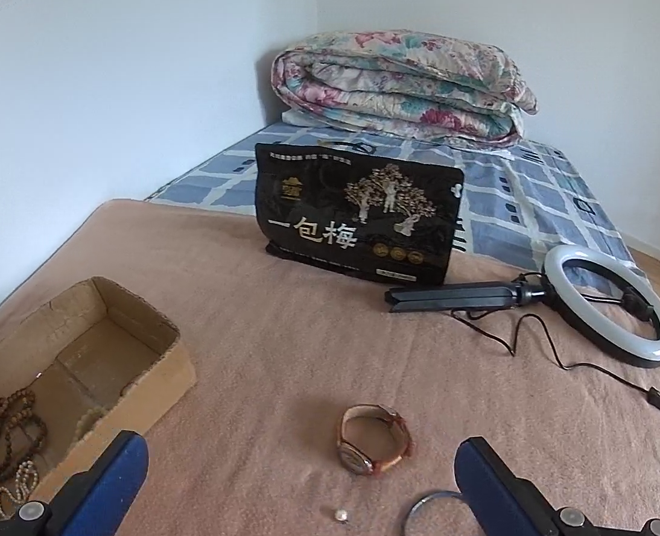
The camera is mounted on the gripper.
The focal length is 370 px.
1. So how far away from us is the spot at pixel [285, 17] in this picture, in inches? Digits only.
41.4
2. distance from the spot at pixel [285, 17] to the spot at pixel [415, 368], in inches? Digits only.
47.7
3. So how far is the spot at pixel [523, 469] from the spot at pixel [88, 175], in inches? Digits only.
29.2
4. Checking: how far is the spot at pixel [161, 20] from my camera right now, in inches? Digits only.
23.4
